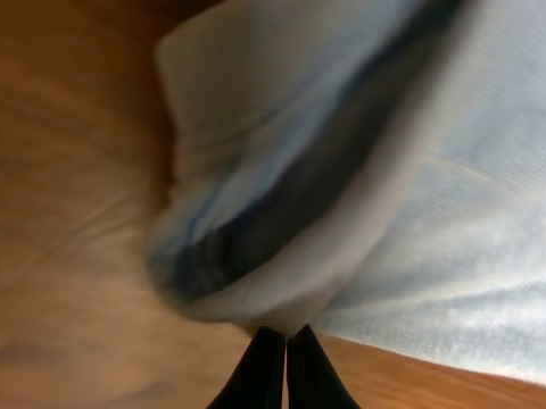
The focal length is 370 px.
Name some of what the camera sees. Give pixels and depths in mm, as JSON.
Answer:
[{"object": "light blue T-shirt", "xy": [378, 170], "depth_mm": 79}]

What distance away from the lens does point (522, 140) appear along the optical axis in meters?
0.079

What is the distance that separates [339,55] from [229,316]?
0.212ft

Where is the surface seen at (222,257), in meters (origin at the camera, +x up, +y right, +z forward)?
(-0.012, -0.011, 0.085)

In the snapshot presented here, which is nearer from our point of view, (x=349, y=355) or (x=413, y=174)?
(x=413, y=174)

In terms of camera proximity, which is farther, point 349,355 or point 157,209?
point 349,355

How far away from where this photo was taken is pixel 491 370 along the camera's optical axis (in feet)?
0.352

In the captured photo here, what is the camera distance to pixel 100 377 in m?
0.099

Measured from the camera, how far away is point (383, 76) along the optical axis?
7.1cm

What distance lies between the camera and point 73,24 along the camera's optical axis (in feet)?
0.209

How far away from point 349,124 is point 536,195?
5.0 cm

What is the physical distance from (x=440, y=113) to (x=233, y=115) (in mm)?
42

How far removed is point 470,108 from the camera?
7.5cm

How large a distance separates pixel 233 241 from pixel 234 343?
0.031 m

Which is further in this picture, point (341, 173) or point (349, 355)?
point (349, 355)

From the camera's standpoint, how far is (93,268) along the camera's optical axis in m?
0.085

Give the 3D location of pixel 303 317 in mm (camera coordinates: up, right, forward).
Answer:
(-29, 8, 95)

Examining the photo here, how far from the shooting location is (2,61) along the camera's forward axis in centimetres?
6.6
